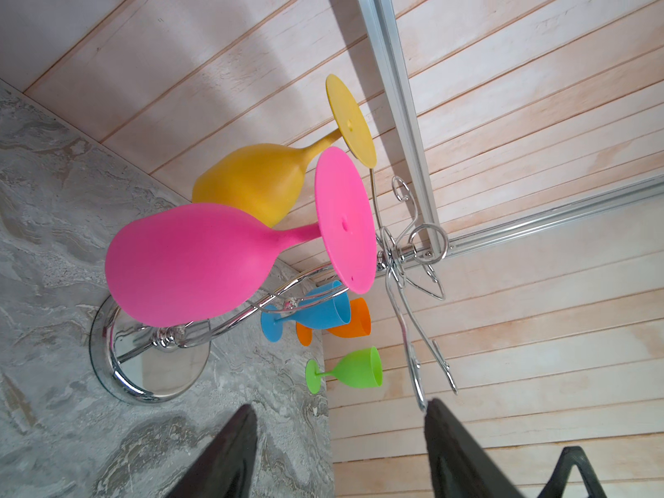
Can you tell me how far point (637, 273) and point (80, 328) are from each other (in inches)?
39.00

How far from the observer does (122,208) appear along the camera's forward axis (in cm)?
37.7

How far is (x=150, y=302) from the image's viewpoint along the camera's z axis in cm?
18.7

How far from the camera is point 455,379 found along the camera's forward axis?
0.674 meters

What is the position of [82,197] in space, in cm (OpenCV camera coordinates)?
(-29.1, -5.6, 33.8)

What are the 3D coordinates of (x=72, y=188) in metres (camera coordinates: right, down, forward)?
(-0.297, -0.065, 0.331)

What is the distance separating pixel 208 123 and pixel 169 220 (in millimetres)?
274

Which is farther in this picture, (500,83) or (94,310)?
(500,83)

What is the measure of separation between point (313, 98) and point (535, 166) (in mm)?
474

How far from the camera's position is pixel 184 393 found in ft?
1.242

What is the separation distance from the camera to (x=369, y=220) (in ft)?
0.609

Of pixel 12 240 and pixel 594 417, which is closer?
pixel 12 240

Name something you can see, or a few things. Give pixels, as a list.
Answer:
- pink wine glass (191,267)

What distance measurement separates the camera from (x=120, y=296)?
0.622 ft

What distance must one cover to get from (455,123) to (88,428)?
1.976ft

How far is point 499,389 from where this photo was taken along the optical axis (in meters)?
0.631

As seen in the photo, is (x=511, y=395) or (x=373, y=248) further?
(x=511, y=395)

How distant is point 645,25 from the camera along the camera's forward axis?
1.207ft
